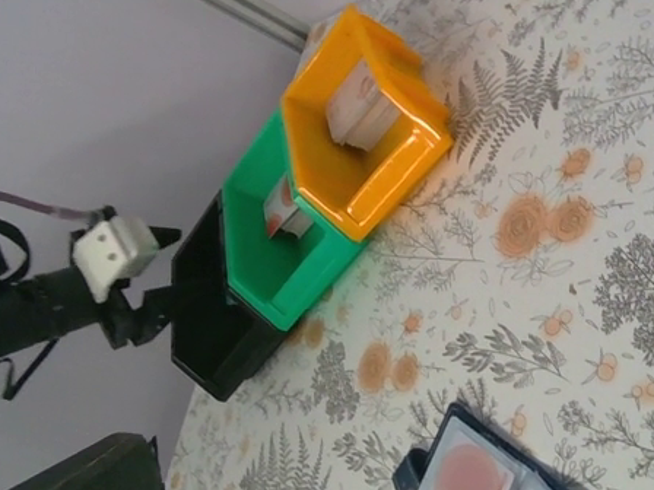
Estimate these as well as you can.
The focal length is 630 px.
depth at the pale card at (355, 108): 0.573 m
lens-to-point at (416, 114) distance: 0.457 m
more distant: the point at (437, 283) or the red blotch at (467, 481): the point at (437, 283)
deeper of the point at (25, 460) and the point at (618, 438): the point at (25, 460)
